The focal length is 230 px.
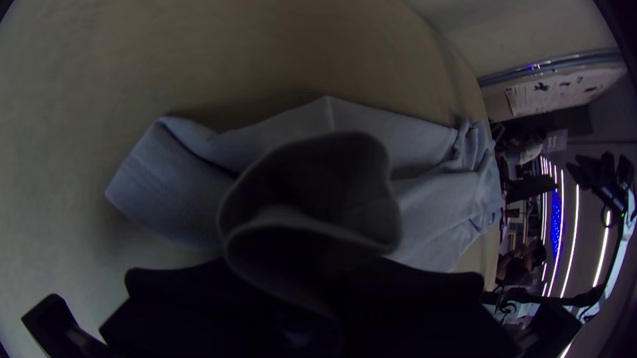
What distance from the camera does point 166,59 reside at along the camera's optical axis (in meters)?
0.09

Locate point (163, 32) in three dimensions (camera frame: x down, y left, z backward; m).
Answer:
(-0.079, 0.074, -0.084)

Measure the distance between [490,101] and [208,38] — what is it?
1359 millimetres

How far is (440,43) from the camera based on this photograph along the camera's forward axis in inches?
14.72

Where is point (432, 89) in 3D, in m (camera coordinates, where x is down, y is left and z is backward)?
(-0.136, -0.190, -0.281)

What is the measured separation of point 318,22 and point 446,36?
0.45 m

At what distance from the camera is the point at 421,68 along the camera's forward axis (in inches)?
10.61

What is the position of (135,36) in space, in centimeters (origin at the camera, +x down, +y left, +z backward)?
(-7.5, 8.7, -7.5)

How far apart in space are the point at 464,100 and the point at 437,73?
0.483ft

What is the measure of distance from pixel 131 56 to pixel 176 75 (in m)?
0.03

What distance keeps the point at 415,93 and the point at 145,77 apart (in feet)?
0.89

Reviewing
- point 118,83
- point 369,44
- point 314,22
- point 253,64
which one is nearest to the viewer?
point 118,83

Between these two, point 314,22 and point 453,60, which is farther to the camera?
point 453,60

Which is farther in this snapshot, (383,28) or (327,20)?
(383,28)

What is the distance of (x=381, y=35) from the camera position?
215mm

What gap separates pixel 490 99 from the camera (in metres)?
0.84

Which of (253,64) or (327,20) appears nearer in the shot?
(253,64)

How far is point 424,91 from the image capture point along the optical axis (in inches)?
10.18

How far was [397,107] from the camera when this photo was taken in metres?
0.20

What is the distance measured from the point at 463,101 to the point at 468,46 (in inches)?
8.21

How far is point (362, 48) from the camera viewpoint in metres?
0.18

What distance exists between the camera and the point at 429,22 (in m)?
0.33

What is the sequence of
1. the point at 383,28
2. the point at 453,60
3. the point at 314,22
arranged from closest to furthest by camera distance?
1. the point at 314,22
2. the point at 383,28
3. the point at 453,60
